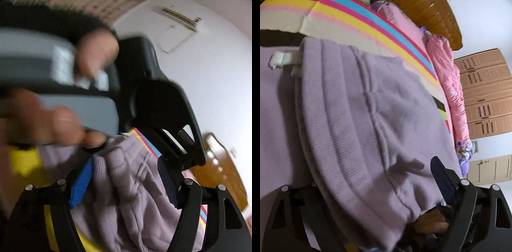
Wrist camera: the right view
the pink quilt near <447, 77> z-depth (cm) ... 100.5
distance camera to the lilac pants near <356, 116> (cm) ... 9.3
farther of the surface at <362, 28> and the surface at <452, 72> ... surface at <452, 72>
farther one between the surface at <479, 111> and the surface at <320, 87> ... surface at <479, 111>
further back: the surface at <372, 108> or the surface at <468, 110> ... surface at <468, 110>
